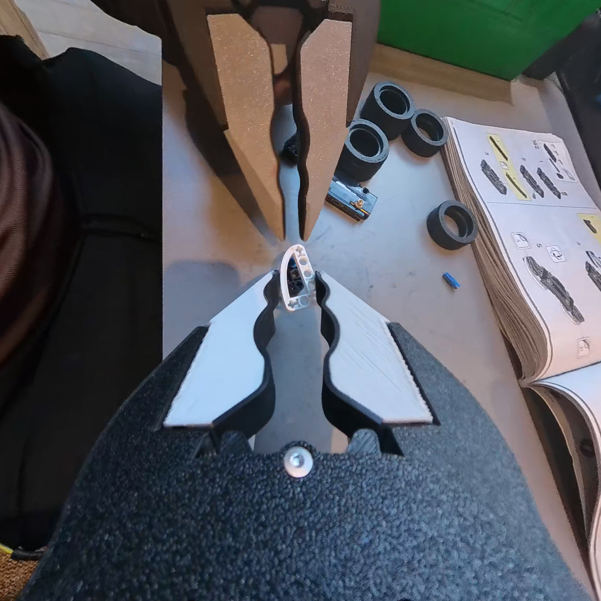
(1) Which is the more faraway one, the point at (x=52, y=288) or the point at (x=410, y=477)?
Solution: the point at (x=52, y=288)
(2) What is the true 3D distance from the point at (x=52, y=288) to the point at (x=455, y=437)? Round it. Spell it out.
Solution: twenty-nine centimetres
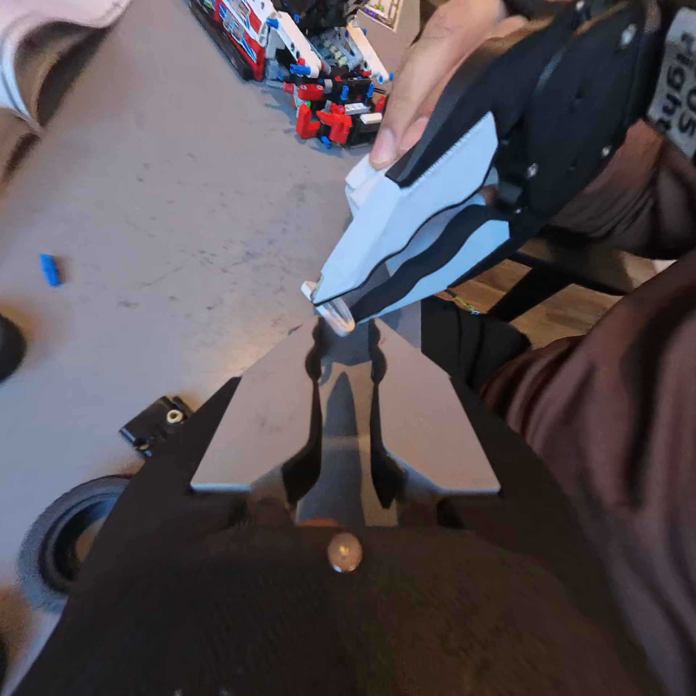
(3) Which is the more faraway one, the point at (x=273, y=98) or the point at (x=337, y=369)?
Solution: the point at (x=273, y=98)
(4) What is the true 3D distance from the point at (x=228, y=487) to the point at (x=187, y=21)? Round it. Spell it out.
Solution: forty centimetres
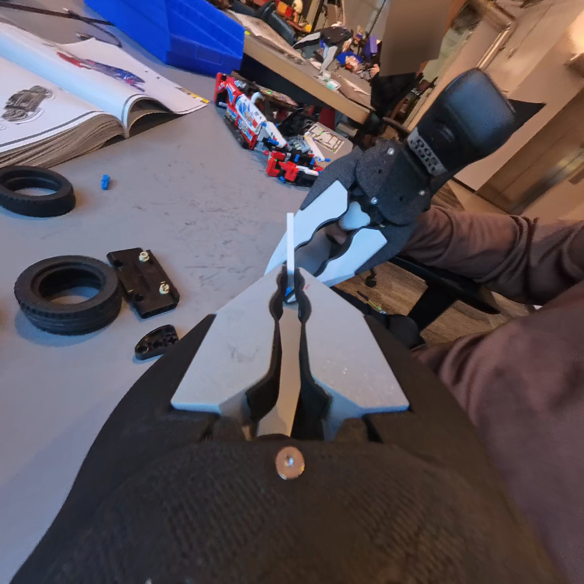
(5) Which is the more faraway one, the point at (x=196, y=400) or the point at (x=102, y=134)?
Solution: the point at (x=102, y=134)
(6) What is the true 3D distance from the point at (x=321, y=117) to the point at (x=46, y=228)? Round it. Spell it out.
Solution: eighty-three centimetres
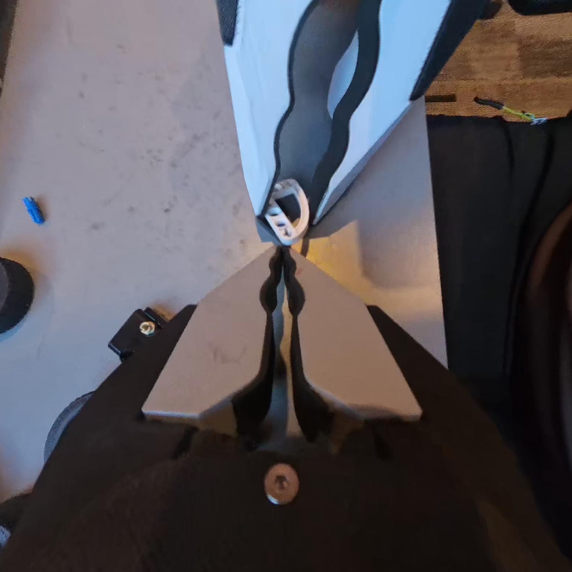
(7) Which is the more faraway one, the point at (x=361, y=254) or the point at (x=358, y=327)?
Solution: the point at (x=361, y=254)
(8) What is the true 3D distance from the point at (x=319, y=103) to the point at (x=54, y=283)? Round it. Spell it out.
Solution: eighteen centimetres
